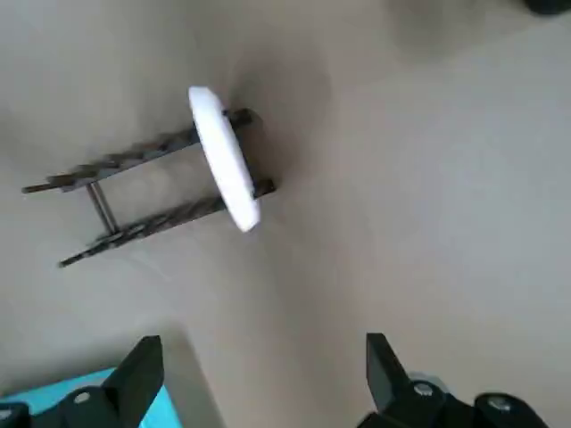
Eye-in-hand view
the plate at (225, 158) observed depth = 34.5 centimeters
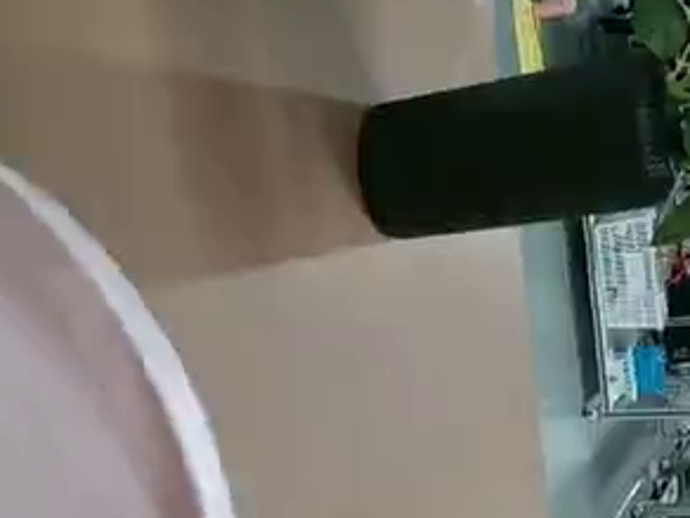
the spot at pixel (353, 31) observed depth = 63.2 centimeters
